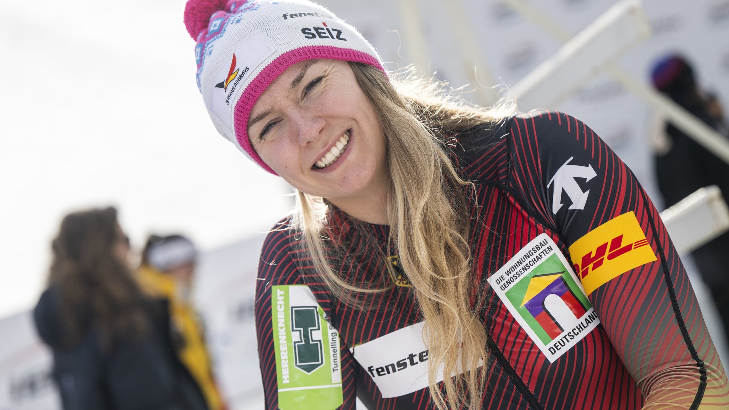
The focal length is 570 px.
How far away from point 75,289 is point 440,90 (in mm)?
2178

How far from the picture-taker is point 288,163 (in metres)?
1.29

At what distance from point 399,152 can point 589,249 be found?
449 mm

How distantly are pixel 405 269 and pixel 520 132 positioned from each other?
391mm

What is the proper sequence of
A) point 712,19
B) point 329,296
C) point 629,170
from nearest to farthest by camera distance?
point 629,170 < point 329,296 < point 712,19

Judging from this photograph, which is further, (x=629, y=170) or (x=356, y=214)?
(x=356, y=214)

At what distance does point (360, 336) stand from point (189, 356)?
8.12 feet

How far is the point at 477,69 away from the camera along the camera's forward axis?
86.9 inches

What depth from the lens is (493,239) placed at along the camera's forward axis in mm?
1257

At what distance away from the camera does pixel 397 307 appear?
1.32 metres

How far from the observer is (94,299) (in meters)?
2.82

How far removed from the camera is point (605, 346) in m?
1.20

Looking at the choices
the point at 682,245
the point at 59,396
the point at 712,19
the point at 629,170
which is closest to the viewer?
the point at 629,170

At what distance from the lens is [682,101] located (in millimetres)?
3545

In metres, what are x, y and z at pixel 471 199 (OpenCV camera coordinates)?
(0.24, -0.01, 1.29)

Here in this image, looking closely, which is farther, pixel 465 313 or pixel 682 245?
pixel 682 245

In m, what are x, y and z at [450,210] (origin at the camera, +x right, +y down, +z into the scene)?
(0.19, 0.01, 1.27)

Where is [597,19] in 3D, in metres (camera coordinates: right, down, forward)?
(1.90, -1.52, 4.64)

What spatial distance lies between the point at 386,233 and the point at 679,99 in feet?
9.83

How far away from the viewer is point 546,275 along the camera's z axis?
3.94 feet

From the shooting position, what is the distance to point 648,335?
110 centimetres

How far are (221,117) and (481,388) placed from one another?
894 millimetres

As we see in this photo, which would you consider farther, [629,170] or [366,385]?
[366,385]
